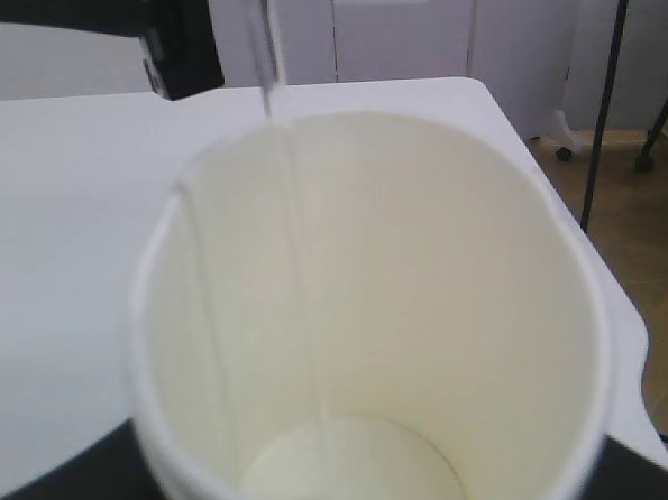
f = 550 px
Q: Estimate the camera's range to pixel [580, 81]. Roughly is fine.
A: 177 centimetres.
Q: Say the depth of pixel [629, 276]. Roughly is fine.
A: 136 centimetres.
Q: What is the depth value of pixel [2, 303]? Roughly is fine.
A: 32 centimetres.
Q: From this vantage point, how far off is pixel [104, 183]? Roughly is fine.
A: 43 centimetres.
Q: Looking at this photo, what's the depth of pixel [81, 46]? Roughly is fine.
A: 73 centimetres.
